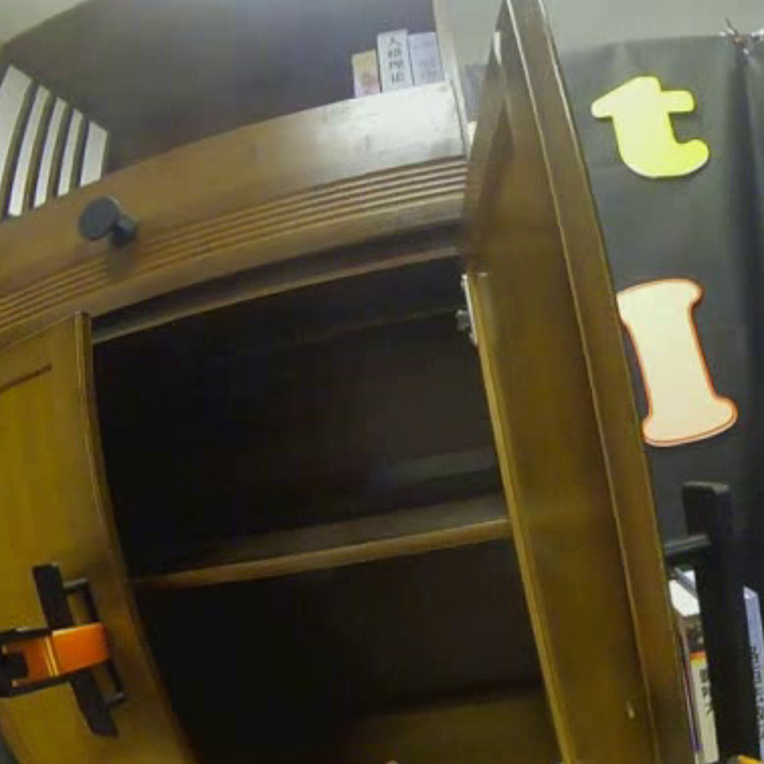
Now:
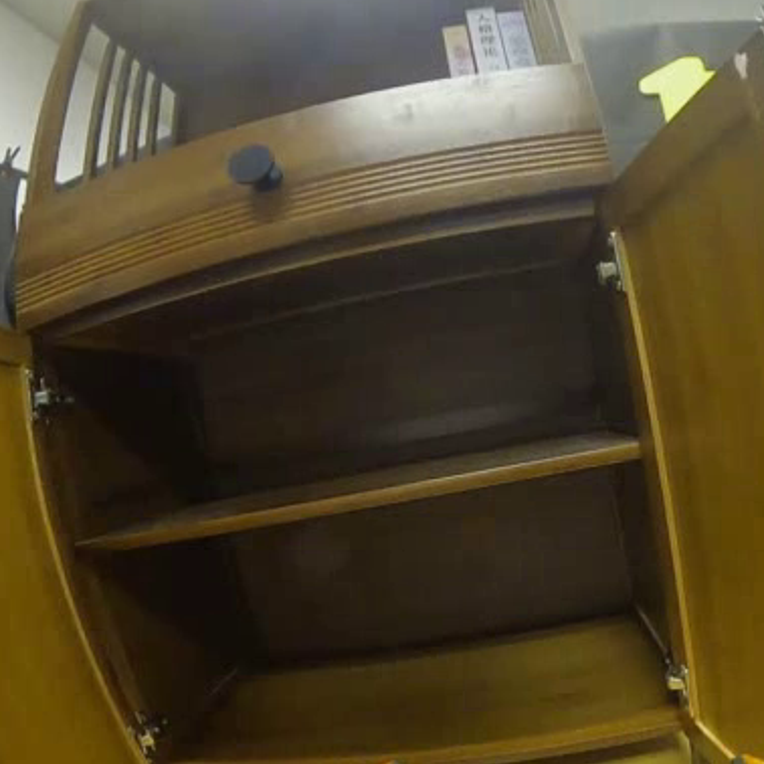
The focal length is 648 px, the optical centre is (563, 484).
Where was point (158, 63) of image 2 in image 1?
[84, 101]
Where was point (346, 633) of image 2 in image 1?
[266, 691]
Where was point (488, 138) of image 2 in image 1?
[347, 172]
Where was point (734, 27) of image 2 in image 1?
[695, 42]
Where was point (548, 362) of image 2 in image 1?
[462, 412]
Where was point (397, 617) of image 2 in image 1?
[315, 677]
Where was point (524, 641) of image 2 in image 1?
[440, 709]
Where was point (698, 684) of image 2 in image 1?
out of view
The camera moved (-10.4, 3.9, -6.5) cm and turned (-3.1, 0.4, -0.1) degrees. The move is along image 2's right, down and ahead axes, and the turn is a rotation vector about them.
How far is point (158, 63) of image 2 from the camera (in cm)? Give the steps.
Match in image 1: (84, 101)
Lens distortion: too large to triangulate
Estimated depth ≈ 61.0 cm
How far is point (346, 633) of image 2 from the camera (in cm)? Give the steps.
Match in image 1: (266, 691)
Lens distortion: too large to triangulate
Estimated depth ≈ 85.3 cm
